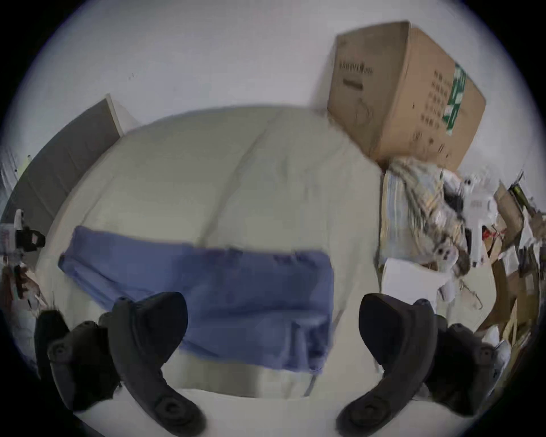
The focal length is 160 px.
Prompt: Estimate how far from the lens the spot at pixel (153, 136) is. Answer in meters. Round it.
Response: 0.55

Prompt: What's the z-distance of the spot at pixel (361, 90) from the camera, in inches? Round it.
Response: 17

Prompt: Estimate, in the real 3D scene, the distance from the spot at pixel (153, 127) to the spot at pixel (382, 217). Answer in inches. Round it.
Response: 42

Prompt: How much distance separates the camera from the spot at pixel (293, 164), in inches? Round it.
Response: 15

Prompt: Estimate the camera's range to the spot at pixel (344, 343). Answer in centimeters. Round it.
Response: 17

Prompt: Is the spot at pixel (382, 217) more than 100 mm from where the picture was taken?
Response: yes

